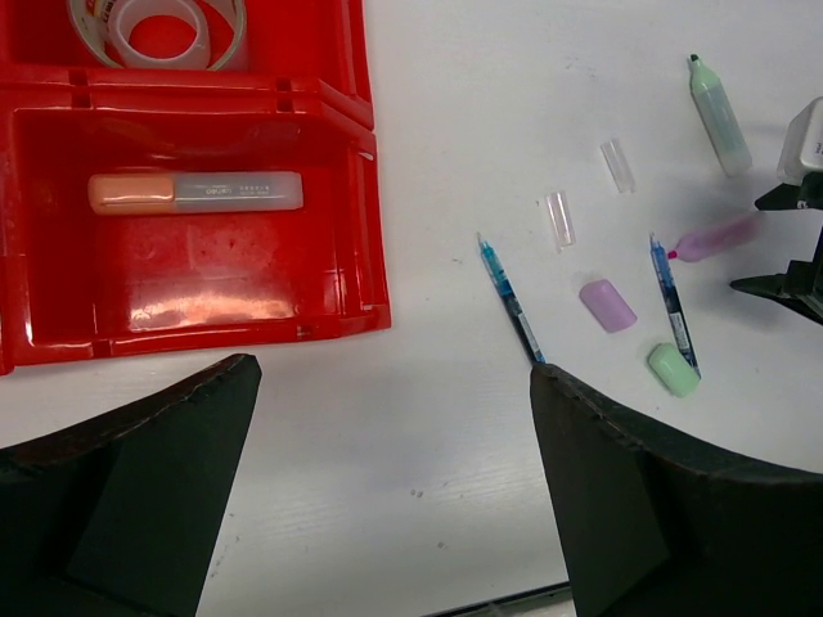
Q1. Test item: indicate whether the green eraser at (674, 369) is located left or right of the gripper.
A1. right

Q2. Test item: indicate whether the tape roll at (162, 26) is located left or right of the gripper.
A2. left

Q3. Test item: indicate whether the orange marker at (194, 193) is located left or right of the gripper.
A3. left

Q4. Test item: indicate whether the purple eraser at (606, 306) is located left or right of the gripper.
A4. right

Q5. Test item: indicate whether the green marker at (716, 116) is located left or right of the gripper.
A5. right

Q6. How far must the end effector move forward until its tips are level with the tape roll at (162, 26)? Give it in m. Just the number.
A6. 0.238

